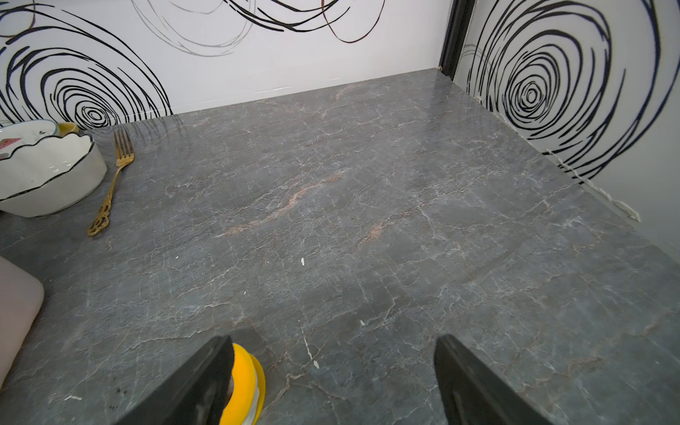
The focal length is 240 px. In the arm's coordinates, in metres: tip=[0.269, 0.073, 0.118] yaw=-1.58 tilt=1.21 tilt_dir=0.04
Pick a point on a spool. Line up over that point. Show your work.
Spool: pixel (244, 408)
Spot straight below the gripper: (354, 393)
Offset right in the image ≈ -0.071 m
Offset up in the image ≈ -0.011 m
Image right, in the arm's axes = (cos(yaw), sin(yaw)) = (cos(-1.58), sin(-1.58)) = (-0.009, -1.000)
Image up, in the arm's axes = (-sin(yaw), cos(yaw)) = (1.000, -0.009)
Move = offset right * image right + offset up * image up = -0.071 * (-0.009, -1.000) + (-0.011) * (1.000, -0.009) = (-0.010, 0.071) m
Target = tip + move = (0.269, 0.073) + (-0.010, 0.071) = (0.259, 0.144) m
Distance to move = sqrt((-0.010)^2 + 0.071^2) = 0.072 m
Lined up to begin with (within 0.02 m)? 0.072 >= 0.02, so no
